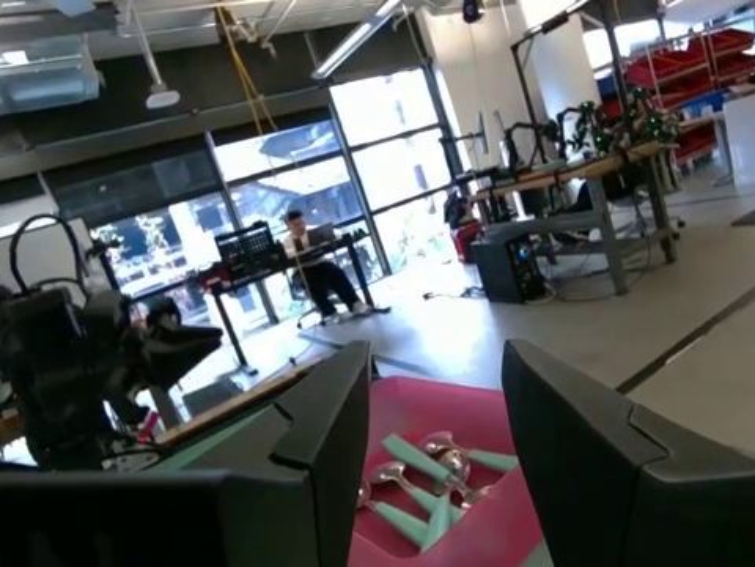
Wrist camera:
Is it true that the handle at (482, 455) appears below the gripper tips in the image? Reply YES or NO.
YES.

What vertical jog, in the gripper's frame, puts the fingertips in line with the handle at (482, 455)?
Down 247 mm.

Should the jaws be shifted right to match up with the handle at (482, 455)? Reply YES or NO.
YES.

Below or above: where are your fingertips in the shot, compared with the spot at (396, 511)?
Above.

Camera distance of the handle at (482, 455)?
453 mm.

